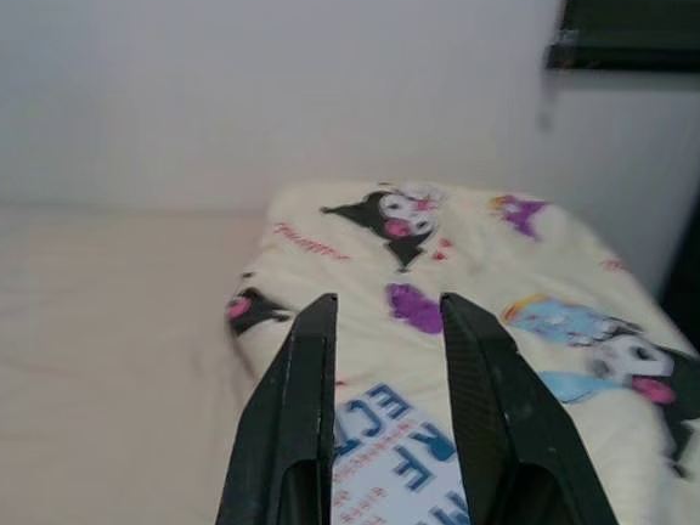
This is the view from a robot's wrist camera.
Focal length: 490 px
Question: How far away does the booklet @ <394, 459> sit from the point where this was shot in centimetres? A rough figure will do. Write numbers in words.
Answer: forty-six centimetres

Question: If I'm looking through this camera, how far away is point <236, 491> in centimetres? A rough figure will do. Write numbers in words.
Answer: six centimetres

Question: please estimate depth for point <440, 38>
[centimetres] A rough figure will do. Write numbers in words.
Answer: ninety-three centimetres

